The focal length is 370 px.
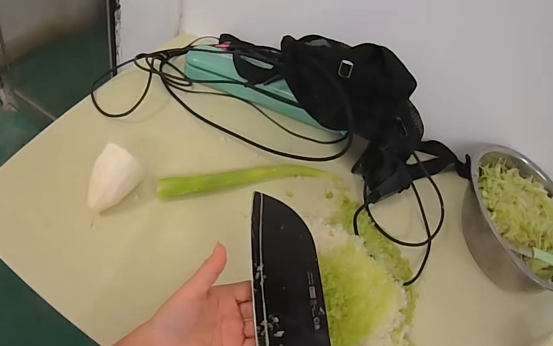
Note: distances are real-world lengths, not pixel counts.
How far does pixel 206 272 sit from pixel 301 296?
91mm

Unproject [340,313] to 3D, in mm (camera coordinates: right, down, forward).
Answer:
(76, 158, 393)

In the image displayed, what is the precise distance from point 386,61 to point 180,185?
34.6 centimetres

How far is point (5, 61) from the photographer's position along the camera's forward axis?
3.851 feet

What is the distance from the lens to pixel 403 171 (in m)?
0.572

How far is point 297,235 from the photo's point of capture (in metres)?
0.354

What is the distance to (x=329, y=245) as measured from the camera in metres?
0.449

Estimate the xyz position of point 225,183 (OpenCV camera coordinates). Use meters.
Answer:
(-0.070, 0.014, 0.500)

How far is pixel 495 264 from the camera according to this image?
47.7 cm

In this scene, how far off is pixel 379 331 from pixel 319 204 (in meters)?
0.205

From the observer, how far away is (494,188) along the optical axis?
56.2 cm

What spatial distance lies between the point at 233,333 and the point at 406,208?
1.215 ft

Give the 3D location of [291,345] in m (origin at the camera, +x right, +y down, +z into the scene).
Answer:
(0.016, 0.150, 0.296)

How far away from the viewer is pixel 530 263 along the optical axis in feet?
1.633

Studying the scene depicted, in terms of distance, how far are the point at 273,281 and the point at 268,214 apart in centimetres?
7.0

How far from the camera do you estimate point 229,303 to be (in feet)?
1.056

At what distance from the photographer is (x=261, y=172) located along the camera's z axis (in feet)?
1.742
